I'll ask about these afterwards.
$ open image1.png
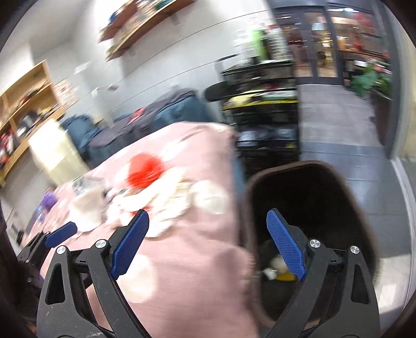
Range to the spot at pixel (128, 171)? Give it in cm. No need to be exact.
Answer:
about 34 cm
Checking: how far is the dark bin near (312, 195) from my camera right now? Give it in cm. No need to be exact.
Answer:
about 32 cm
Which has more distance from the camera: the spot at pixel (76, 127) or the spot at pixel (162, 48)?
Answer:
the spot at pixel (76, 127)
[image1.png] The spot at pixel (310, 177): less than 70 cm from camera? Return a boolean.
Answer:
true
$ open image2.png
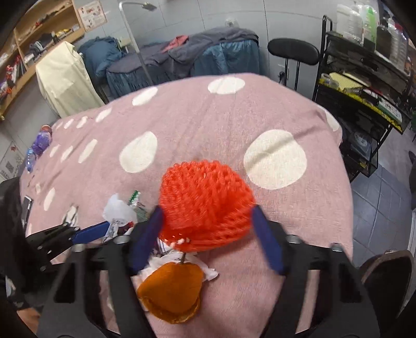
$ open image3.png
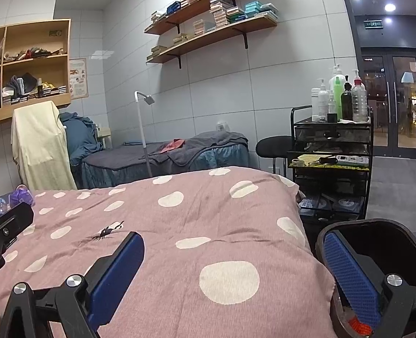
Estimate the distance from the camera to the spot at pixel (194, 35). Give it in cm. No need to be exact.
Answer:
about 154 cm
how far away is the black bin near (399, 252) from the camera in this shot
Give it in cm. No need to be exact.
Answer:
about 31 cm
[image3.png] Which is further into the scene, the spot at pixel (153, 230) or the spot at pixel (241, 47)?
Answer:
the spot at pixel (241, 47)
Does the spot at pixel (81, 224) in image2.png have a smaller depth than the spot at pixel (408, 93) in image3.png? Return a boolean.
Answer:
true
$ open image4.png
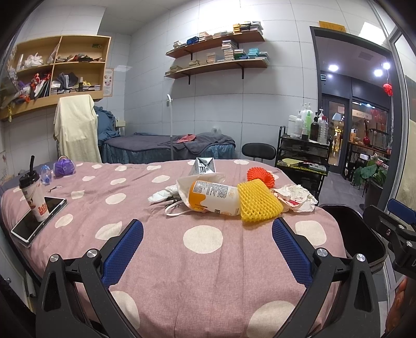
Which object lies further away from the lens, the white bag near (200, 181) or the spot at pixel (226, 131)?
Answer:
the spot at pixel (226, 131)
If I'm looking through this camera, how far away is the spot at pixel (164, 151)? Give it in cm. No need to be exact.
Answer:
about 116 cm
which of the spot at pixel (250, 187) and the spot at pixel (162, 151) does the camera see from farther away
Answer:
the spot at pixel (162, 151)
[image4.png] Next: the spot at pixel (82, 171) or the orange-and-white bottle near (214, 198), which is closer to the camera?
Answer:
the orange-and-white bottle near (214, 198)
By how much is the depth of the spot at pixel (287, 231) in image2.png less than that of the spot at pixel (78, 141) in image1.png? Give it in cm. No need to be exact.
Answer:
163 cm
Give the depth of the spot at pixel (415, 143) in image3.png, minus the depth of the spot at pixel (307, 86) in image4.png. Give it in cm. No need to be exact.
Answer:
176 cm
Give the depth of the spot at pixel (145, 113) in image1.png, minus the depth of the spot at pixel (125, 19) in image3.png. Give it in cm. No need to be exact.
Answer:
-131 cm
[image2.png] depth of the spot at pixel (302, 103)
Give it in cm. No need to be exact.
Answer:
about 20 cm
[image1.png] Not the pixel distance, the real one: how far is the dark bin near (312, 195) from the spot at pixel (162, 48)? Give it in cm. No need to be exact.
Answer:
about 159 cm
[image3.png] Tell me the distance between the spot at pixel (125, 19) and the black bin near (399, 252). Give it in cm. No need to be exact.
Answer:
about 323 cm
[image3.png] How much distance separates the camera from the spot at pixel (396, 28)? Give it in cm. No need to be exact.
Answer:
about 235 cm
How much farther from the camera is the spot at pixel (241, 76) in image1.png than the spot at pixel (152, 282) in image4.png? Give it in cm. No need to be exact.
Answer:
47 cm
